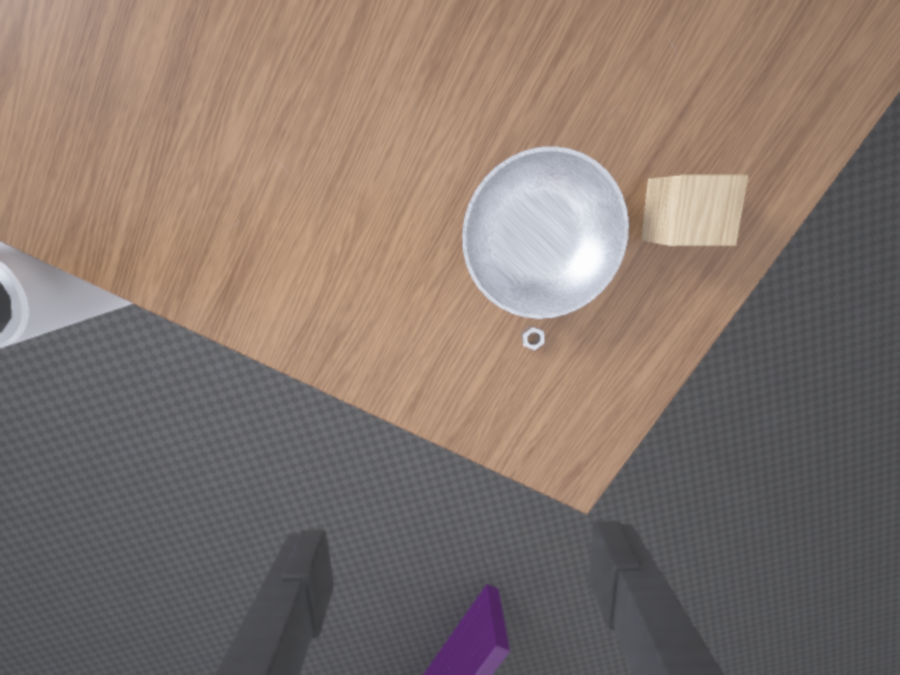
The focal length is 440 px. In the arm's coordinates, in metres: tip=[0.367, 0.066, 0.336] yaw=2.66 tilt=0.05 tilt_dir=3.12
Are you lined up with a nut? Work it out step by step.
Nut: at (536, 342)
Spot straight below the gripper: (437, 308)
Error right in the picture ≈ 0.092 m
Error up in the picture ≈ -0.036 m
Picture right, in the arm's axes = (cos(yaw), sin(yaw)) = (cos(2.66), sin(2.66)) = (-0.886, 0.463)
Picture up, in the arm's axes = (-sin(yaw), cos(yaw)) = (-0.463, -0.886)
Move = error right · picture right + error up · picture up = 0.092 · (-0.886, 0.463) + (-0.036) · (-0.463, -0.886) = (-0.065, 0.074) m
New position = tip + move = (0.367, 0.066) + (-0.065, 0.074) = (0.302, 0.140) m
Length of the move = √((-0.065)² + 0.074²) = 0.098 m
Lined up (within 0.02 m)? 0.098 ≥ 0.02, so no
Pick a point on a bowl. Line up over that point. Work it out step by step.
Bowl: at (544, 232)
Spot straight below the gripper: (437, 308)
Error right in the picture ≈ 0.098 m
Error up in the picture ≈ 0.065 m
Picture right, in the arm's axes = (cos(yaw), sin(yaw)) = (cos(2.66), sin(2.66)) = (-0.886, 0.463)
Picture up, in the arm's axes = (-sin(yaw), cos(yaw)) = (-0.463, -0.886)
Move = error right · picture right + error up · picture up = 0.098 · (-0.886, 0.463) + 0.065 · (-0.463, -0.886) = (-0.117, -0.012) m
New position = tip + move = (0.367, 0.066) + (-0.117, -0.012) = (0.250, 0.054) m
Length of the move = √((-0.117)² + (-0.012)²) = 0.118 m
Lined up already (within 0.02 m)? 0.118 ≥ 0.02, so no
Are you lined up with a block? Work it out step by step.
Block: at (693, 210)
Spot straight below the gripper: (437, 308)
Error right in the picture ≈ 0.203 m
Error up in the picture ≈ 0.081 m
Picture right, in the arm's axes = (cos(yaw), sin(yaw)) = (cos(2.66), sin(2.66)) = (-0.886, 0.463)
Picture up, in the arm's axes = (-sin(yaw), cos(yaw)) = (-0.463, -0.886)
Move = error right · picture right + error up · picture up = 0.203 · (-0.886, 0.463) + 0.081 · (-0.463, -0.886) = (-0.217, 0.022) m
New position = tip + move = (0.367, 0.066) + (-0.217, 0.022) = (0.150, 0.088) m
Length of the move = √((-0.217)² + 0.022²) = 0.218 m
Lined up (within 0.02 m)? 0.218 ≥ 0.02, so no
